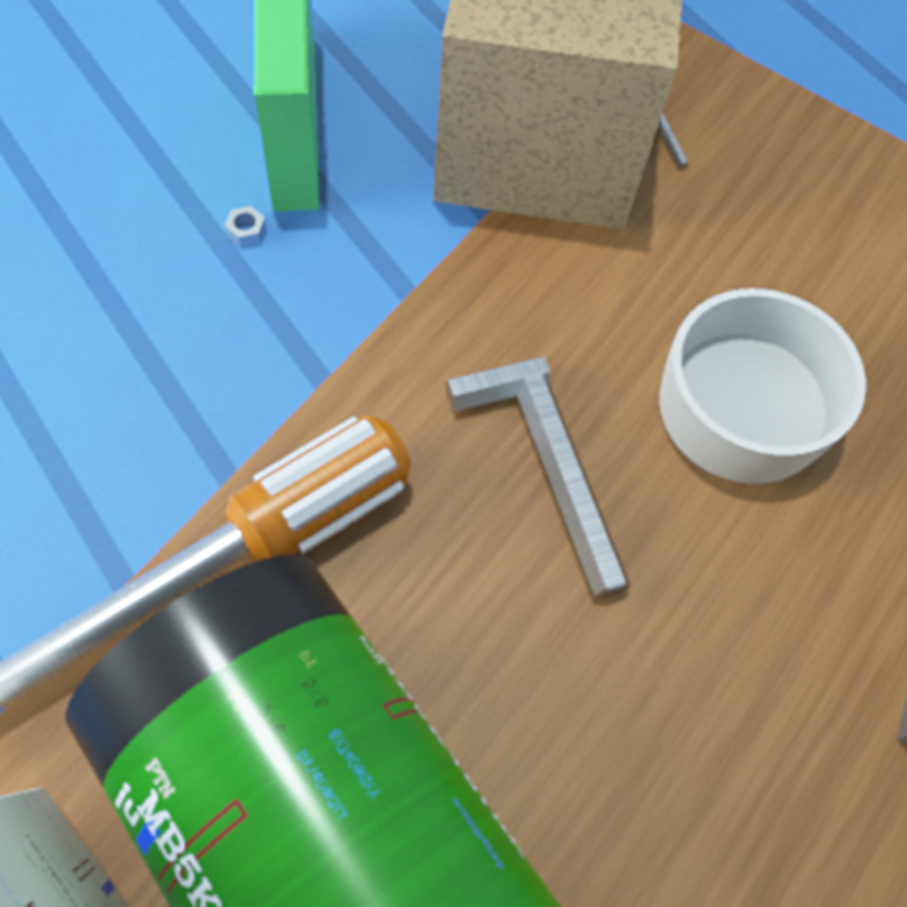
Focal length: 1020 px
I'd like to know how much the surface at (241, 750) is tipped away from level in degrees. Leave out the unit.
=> 6
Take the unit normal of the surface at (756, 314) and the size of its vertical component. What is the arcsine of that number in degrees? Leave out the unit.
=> 4
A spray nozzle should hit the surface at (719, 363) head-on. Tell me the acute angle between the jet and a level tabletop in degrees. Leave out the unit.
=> 90
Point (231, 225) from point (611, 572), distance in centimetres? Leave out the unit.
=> 13.9
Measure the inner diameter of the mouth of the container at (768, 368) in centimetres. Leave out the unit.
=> 4.2
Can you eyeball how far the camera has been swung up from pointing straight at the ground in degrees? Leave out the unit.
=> 26
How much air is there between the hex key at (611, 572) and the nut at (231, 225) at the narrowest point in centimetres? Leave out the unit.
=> 6.9
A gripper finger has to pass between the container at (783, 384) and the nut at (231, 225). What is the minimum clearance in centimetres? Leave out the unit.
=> 11.5
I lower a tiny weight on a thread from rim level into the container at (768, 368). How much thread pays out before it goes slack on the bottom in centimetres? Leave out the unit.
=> 1.7
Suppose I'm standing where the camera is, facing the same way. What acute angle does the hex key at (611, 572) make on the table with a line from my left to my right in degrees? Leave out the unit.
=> 73
